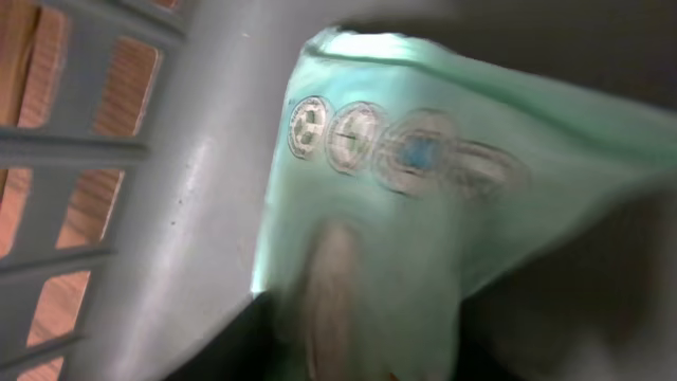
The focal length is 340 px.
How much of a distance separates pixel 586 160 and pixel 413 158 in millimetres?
35

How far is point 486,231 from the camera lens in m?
0.076

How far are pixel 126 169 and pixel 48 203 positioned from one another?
21mm

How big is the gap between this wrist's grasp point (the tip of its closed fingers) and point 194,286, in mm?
55

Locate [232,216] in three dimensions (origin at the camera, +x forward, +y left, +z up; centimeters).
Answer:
(11.0, 3.5, -0.8)

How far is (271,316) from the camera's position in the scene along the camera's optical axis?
8.4 cm

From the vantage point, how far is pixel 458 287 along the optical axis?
2.99 inches

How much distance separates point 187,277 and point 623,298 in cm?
12.4

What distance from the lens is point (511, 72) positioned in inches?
2.88

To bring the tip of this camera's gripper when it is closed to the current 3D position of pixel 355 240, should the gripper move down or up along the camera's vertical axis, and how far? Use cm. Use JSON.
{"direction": "up", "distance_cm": 2.2}

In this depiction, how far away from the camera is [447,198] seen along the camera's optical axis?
0.074 m

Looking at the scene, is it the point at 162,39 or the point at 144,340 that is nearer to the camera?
the point at 162,39

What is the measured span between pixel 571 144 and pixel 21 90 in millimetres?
246

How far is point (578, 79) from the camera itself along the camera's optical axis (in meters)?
0.079

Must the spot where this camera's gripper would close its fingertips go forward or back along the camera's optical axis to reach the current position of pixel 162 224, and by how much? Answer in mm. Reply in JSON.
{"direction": "forward", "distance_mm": 19}

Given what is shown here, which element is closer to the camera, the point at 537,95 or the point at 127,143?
the point at 537,95

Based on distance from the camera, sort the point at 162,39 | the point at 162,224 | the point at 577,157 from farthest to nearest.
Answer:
the point at 162,224 → the point at 162,39 → the point at 577,157

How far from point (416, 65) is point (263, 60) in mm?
46

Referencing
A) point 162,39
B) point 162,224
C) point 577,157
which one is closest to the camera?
point 577,157

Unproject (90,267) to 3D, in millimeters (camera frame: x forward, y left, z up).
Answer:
(108, 80, -24)

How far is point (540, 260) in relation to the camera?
0.257 ft

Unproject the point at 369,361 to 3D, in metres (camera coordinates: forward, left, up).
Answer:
(0.073, -0.006, -0.036)

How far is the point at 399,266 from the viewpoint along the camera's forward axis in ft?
0.247

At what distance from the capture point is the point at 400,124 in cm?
7.7

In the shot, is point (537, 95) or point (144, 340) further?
point (144, 340)

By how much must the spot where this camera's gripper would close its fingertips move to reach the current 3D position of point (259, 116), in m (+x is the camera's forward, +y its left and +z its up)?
(0.008, 0.024, 0.056)
